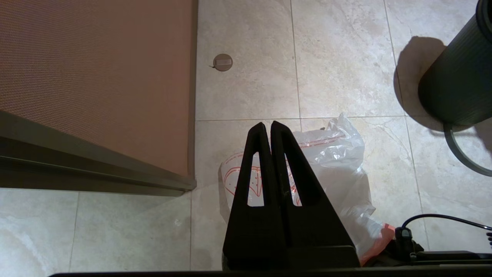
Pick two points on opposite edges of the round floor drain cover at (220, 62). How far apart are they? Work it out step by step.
Real size ≈ 5.6 cm
Edges: (213, 62), (232, 62)
Size in the image = 232 - 213 = 19 px
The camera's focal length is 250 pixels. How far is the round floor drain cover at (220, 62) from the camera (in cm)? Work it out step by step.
Depth = focal length × real size / size in the image = 250 × 5.6 / 19 = 73.7 cm
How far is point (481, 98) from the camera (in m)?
0.550
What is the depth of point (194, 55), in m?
0.727
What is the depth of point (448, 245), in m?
0.626
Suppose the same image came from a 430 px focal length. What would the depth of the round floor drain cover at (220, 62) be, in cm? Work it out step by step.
Depth = focal length × real size / size in the image = 430 × 5.6 / 19 = 126.7 cm
